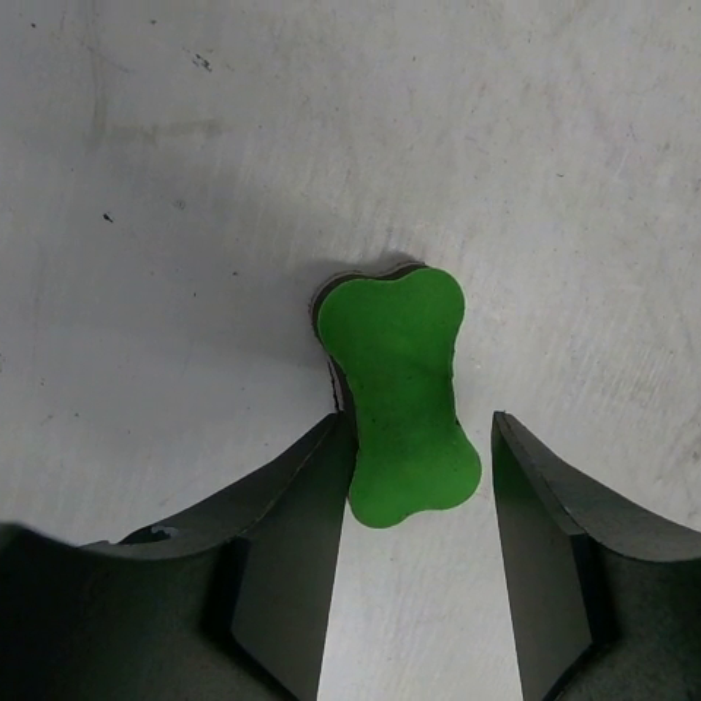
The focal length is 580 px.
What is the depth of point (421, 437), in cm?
15.7
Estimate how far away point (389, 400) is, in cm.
15.2
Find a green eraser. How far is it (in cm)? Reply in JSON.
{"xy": [387, 329], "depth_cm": 14.7}
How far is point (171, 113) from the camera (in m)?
0.136
